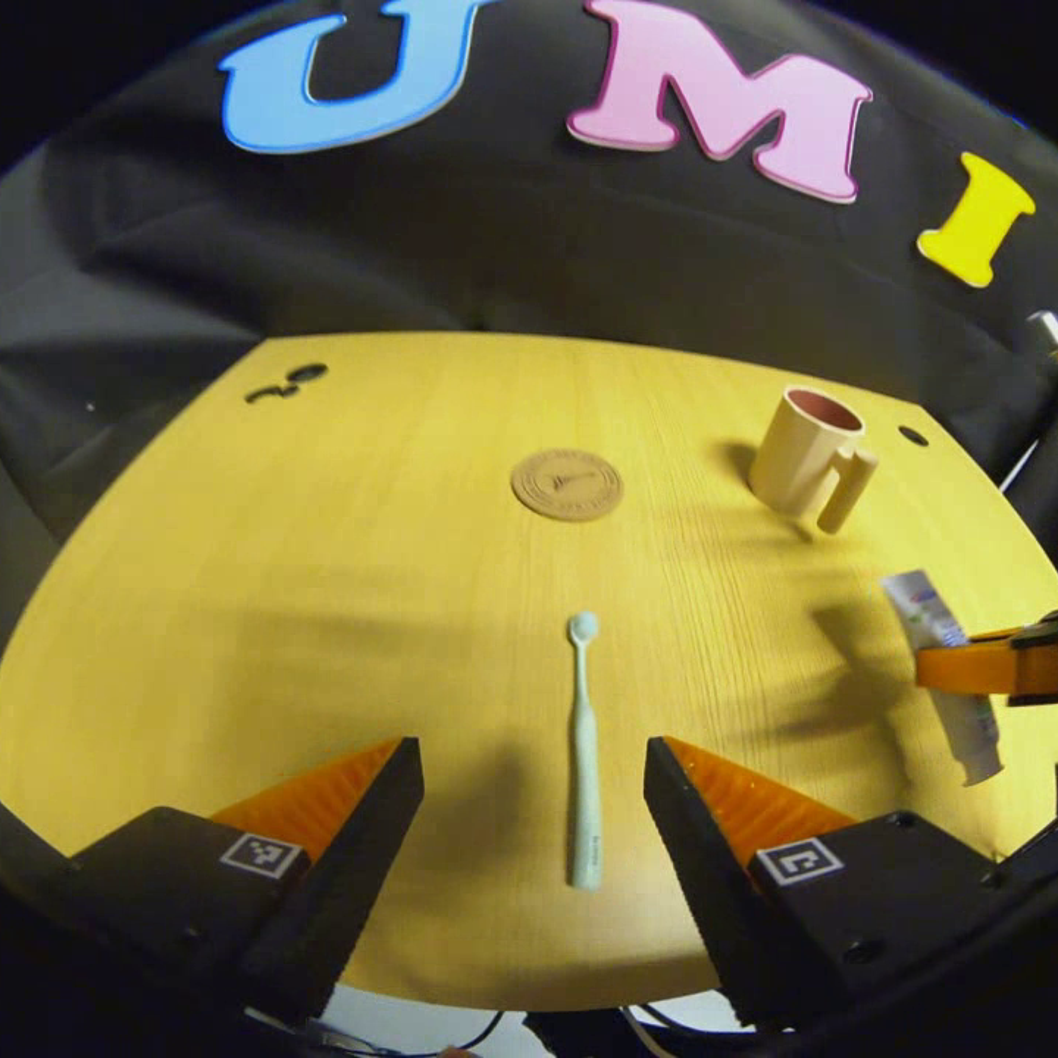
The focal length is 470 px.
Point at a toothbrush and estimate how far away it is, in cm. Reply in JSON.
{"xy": [584, 869], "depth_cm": 16.8}
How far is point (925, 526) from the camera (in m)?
0.360
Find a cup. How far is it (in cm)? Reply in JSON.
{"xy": [813, 450], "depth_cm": 31.4}
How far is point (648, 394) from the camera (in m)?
0.490
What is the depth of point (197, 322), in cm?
43.8
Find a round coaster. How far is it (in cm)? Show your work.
Pixel: (565, 482)
Edge pixels: (512, 485), (622, 485)
Size in pixels = 622 − 512 = 110 px
True size ≈ 8.8 cm
Depth = focal length × true size / size in pixels = 470 × 8.8 / 110 = 37.6 cm
